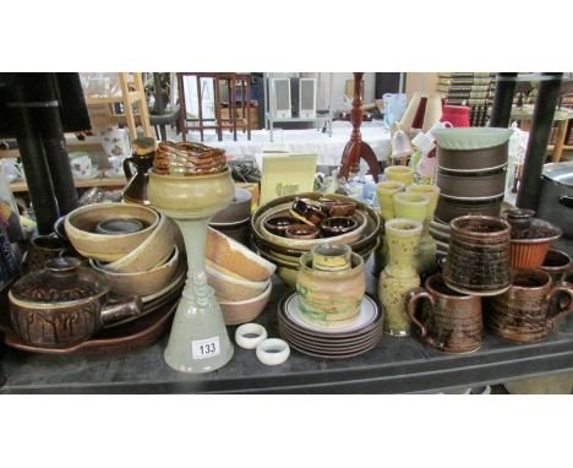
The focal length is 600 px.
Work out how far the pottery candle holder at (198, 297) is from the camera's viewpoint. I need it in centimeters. It's 90.9cm away.
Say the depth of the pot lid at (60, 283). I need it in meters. 0.865m or so.
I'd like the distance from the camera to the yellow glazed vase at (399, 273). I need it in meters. Somewhere near 0.967m.
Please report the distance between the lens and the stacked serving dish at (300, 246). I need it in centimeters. Around 100.2cm.
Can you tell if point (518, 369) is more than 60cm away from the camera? Yes
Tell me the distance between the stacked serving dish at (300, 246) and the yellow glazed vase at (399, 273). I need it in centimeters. Around 17.0cm.
